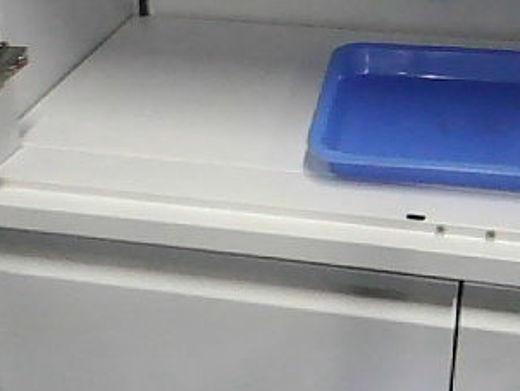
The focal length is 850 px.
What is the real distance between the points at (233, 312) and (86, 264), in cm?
14.1
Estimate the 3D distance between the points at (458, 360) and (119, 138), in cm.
37.5
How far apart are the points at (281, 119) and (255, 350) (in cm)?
22.8
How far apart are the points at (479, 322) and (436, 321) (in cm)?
3.5
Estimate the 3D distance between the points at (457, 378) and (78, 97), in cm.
47.6
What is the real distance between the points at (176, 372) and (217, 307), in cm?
9.4
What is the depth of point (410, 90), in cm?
91.2
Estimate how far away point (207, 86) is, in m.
0.919
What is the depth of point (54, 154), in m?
0.788
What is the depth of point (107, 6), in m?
1.013
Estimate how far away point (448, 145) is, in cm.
80.0
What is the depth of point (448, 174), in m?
0.742
